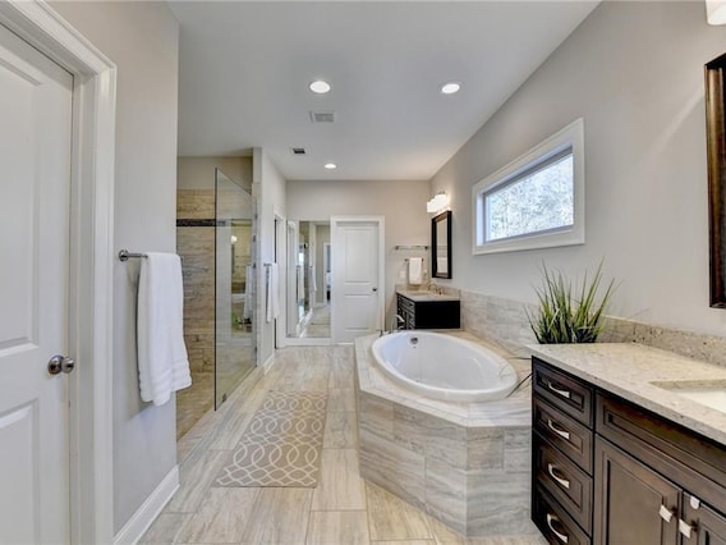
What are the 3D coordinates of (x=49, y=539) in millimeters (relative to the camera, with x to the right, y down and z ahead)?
(-1095, 931, 1130)

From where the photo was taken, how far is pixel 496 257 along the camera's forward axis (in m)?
2.88

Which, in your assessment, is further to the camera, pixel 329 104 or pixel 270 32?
pixel 329 104

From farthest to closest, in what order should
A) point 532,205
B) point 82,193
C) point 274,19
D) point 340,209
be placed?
point 340,209
point 532,205
point 274,19
point 82,193

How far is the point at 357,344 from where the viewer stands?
3087mm

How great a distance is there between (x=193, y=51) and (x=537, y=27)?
207 centimetres

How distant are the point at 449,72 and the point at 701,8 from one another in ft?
4.24

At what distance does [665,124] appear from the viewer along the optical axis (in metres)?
1.34

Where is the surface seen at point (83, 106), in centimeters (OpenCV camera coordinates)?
(-103, -61, 120)

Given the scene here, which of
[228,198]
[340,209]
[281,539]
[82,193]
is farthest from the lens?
[340,209]

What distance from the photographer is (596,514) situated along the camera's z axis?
108 centimetres

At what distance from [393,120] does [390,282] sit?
2605 millimetres

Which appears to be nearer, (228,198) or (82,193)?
(82,193)

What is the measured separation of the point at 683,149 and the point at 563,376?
1.02 meters

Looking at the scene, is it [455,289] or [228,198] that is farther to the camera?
[455,289]

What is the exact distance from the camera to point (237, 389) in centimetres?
310

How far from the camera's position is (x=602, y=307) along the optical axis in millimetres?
1504

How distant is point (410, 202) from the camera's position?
5.08m

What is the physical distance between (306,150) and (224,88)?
1343mm

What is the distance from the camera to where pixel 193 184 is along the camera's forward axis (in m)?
4.02

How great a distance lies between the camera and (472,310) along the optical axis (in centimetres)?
334

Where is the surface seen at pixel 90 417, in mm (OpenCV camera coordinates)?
(-1012, 539, 1200)

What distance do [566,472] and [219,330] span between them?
270cm
